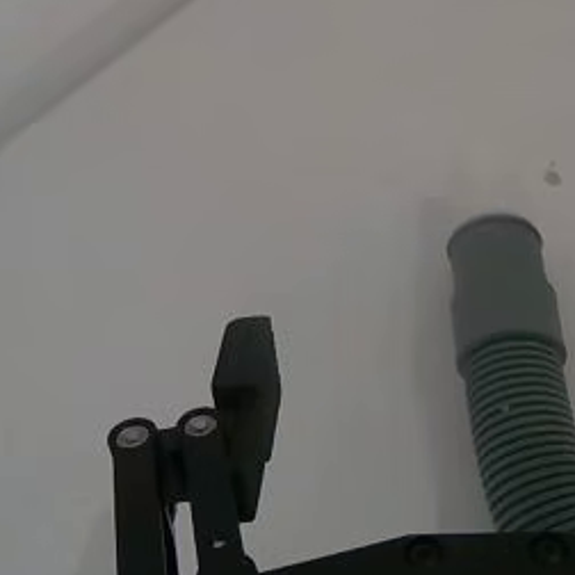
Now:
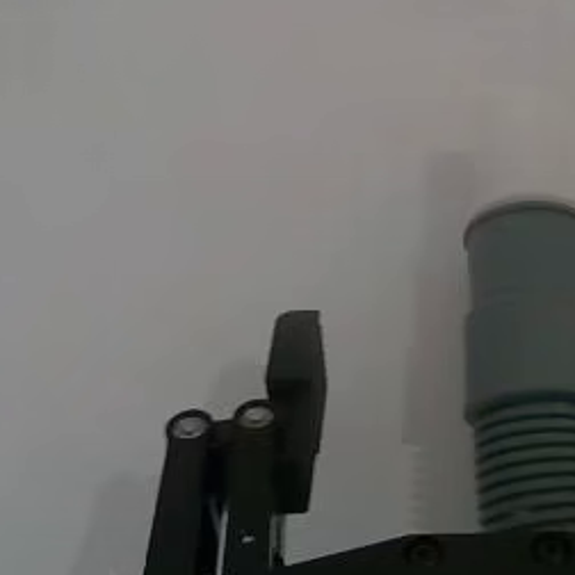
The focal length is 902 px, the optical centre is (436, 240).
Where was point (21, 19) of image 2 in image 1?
[114, 113]
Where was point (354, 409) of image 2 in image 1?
[368, 368]
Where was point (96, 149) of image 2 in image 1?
[174, 200]
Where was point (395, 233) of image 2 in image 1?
[395, 251]
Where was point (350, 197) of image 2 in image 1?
[361, 228]
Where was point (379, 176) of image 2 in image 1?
[383, 213]
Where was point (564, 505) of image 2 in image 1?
[511, 392]
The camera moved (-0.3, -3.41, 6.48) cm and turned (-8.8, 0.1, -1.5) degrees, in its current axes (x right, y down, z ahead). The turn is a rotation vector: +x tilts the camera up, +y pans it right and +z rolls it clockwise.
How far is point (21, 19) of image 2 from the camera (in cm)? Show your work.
Match in image 1: (114, 113)
Lens distortion: small
With the camera's turn undone = (114, 113) rotated by (8.8, -0.1, 1.5) degrees = (106, -42)
Shift in x = 106 - 21 = 85 px
Pixels from centre = 106 - 436 = -330 px
Depth = (focal length * move right - pixels from centre * move ahead) / shift = (902 * (-0.3) - (-330) * 6.48) / 85 = (-270.6 - (-2138.4)) / 85 = 1867.8 / 85 = 22.0 cm
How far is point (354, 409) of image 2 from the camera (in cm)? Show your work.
Match in image 1: (368, 368)
Lens distortion: small
With the camera's turn undone = (368, 368) rotated by (8.8, -0.1, 1.5) degrees = (366, 227)
Shift in y = 227 - 409 = -182 px
Pixels from centre = 227 - 240 = -13 px
Depth = (focal length * move down - pixels from centre * move ahead) / shift = (902 * (-3.41) - (-13) * 6.48) / (-182) = (-3075.82 - (-84.24)) / (-182) = -2991.58 / (-182) = 16.4 cm
